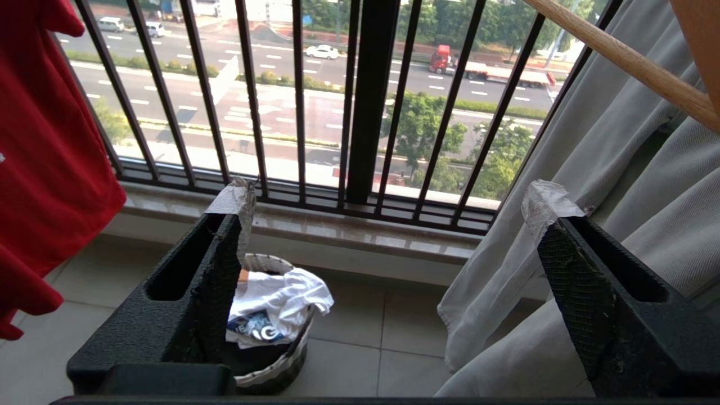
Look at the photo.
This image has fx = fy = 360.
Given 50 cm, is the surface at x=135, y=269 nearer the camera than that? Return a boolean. False
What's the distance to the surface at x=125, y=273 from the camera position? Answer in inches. 44.7 in
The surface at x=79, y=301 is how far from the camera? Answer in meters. 1.073 m
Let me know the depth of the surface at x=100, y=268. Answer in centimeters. 114.1 cm
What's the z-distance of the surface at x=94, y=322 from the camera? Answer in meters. 1.043 m
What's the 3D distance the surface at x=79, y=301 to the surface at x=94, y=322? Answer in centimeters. 9.0 cm
